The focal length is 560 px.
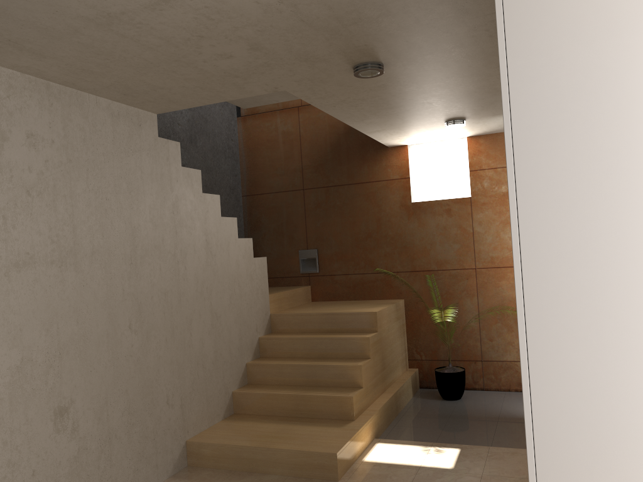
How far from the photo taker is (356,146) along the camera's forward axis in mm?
5981

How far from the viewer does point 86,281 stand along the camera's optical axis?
3.21 m

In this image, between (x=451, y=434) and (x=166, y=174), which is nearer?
(x=166, y=174)

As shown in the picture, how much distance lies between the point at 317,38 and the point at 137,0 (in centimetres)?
87

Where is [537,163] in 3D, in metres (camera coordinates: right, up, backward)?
(0.61, 0.22, -1.58)

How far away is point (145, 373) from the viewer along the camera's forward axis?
3622 millimetres

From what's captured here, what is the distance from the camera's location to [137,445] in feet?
11.5

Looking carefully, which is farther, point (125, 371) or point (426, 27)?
point (125, 371)

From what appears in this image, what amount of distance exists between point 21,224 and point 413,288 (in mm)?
3535

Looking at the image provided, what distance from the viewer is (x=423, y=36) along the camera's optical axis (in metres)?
2.76

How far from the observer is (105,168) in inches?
134

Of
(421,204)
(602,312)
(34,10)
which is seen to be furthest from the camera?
(421,204)

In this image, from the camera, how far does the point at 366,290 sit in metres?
5.96

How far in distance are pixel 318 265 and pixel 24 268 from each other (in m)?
3.64

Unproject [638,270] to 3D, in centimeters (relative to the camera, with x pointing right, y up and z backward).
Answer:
(85, -8, -149)

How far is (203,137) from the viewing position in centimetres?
586

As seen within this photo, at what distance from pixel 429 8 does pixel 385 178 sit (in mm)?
3454

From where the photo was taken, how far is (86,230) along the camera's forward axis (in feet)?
10.6

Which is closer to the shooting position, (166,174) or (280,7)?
(280,7)

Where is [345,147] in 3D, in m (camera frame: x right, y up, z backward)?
(0.26, 1.01, -6.03)

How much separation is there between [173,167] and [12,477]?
7.21ft

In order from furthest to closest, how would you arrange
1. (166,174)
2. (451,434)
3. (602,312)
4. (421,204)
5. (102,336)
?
(421,204) → (451,434) → (166,174) → (102,336) → (602,312)

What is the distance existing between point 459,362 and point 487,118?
2.42 meters
